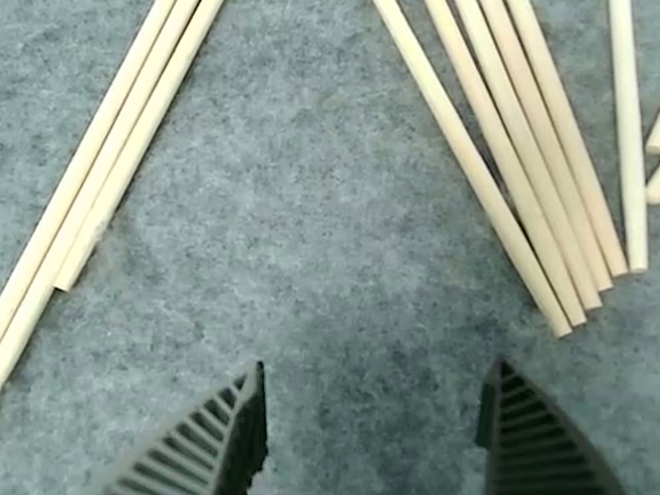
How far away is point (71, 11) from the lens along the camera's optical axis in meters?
0.179

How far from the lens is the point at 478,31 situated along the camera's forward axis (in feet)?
0.556

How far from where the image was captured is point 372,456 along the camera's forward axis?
0.144 metres

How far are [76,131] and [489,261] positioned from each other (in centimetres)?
11.7

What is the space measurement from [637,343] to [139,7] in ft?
0.532

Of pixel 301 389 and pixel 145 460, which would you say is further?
pixel 301 389

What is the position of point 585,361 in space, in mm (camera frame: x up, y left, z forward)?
(-28, -62, 149)

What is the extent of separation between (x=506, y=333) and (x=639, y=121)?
0.215 ft

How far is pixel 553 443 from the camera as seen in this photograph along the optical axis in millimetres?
90

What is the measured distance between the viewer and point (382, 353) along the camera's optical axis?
0.150 metres

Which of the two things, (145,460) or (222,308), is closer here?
(145,460)

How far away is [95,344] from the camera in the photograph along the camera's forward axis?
15.4cm

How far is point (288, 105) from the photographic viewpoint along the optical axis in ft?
0.554

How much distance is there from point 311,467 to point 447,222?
7.0 centimetres

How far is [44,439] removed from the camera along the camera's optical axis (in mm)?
148

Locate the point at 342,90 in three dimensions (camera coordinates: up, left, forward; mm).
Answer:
(43, -3, 169)

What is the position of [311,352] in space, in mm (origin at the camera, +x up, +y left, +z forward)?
(-26, 5, 151)

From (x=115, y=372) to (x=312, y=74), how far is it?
9.6 cm

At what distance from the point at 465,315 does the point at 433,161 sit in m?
0.042

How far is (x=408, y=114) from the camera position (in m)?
0.166
